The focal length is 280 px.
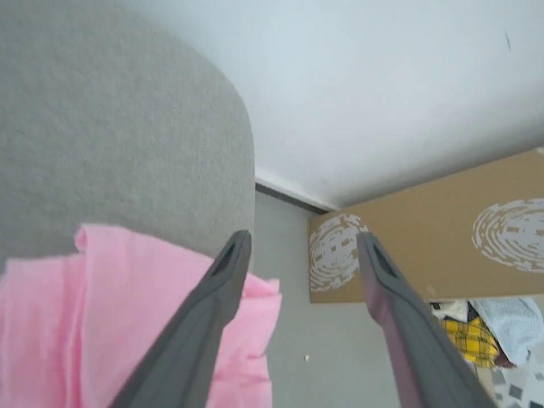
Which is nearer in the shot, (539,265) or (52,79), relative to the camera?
(52,79)

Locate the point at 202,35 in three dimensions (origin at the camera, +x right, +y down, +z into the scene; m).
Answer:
(-0.089, -0.214, 0.360)

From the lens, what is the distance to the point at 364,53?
14.19 inches

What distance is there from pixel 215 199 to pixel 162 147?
0.06 metres

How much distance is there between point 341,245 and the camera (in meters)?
0.75

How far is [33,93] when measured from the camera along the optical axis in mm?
180

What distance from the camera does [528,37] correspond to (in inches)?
12.25

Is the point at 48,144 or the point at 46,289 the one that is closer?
the point at 46,289

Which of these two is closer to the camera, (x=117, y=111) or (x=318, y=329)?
(x=117, y=111)

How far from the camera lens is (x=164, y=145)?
0.771 feet

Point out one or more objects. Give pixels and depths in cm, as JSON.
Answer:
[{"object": "garment", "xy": [113, 294], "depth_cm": 17.4}]

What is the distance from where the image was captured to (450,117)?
1.484 feet

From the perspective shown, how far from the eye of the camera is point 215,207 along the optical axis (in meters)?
0.26

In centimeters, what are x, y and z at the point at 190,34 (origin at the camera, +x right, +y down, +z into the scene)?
(-10.2, -21.4, 36.0)

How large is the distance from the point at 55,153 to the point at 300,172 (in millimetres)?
532

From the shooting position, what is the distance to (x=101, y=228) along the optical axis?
0.18 m

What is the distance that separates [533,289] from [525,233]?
97 mm

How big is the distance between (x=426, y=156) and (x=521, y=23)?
0.30 m
